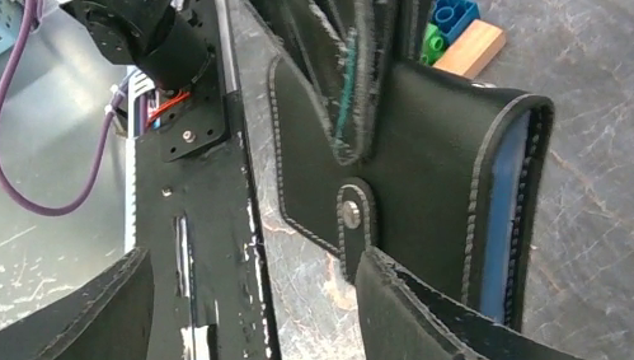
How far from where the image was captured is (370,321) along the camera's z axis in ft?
0.427

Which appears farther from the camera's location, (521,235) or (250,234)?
(250,234)

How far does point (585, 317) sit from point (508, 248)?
188 mm

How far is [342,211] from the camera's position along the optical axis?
7.35 inches

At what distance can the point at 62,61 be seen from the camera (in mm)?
658

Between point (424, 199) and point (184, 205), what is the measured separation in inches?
13.13

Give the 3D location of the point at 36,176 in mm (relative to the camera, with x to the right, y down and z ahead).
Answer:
(-309, -5, 575)

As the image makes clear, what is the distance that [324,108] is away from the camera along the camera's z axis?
17.9 cm

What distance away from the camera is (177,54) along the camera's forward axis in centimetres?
48.1

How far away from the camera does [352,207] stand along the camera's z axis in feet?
0.592

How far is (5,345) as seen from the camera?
3.01 inches

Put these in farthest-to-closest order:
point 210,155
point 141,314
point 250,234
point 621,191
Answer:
point 210,155, point 250,234, point 621,191, point 141,314

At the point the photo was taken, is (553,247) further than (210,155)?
No

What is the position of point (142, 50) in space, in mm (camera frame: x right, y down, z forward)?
(-145, -107, 445)

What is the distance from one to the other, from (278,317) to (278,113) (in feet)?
0.678

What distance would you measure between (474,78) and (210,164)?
0.221 meters

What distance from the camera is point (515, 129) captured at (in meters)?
0.133

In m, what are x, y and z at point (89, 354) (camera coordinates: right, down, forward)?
(-0.038, 0.029, 0.087)

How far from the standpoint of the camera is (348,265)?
0.628ft

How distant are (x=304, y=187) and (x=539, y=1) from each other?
280 millimetres

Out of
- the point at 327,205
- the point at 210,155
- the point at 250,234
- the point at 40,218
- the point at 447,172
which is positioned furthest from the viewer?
the point at 40,218

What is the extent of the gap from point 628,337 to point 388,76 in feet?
0.710

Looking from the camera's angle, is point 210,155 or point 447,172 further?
point 210,155
